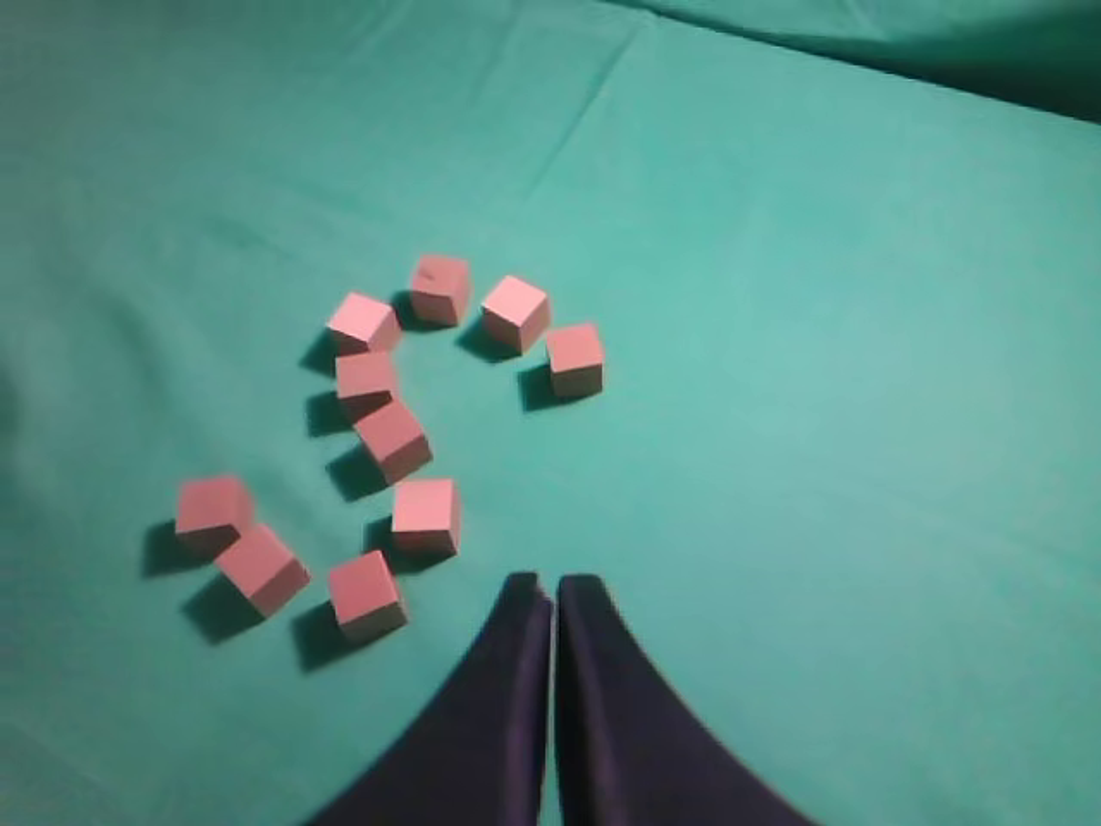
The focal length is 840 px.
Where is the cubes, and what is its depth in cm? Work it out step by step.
Location: (394, 437)
Edges: (377, 410), (414, 470)
Apparent size = √((414 - 377)² + (470 - 410)²) = 70 px
True size ≈ 4.1 cm
Distance from the camera = focal length · true size / apparent size = 840 · 4.1 / 70 = 49.2 cm
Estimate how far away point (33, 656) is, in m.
0.445
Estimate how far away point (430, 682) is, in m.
0.422
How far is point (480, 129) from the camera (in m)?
0.680
